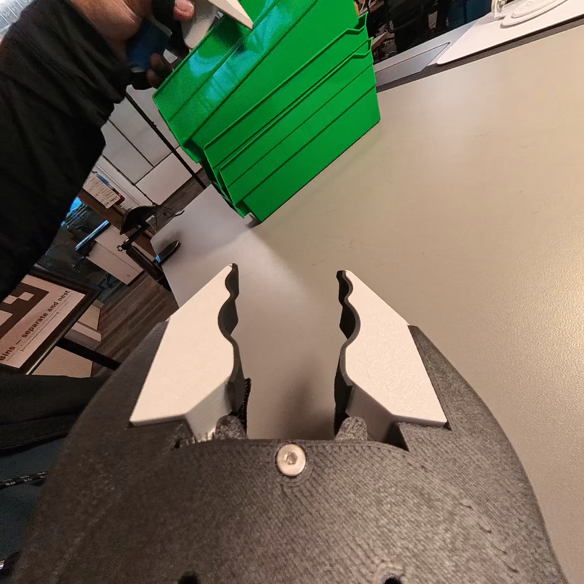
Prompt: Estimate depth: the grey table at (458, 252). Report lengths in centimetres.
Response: 18.4 centimetres

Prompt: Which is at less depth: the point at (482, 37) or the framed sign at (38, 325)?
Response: the point at (482, 37)

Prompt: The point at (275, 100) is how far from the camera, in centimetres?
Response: 31.6 centimetres

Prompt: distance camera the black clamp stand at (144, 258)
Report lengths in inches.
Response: 23.6 inches

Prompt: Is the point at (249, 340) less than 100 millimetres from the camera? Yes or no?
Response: no

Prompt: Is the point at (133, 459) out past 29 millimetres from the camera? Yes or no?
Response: yes

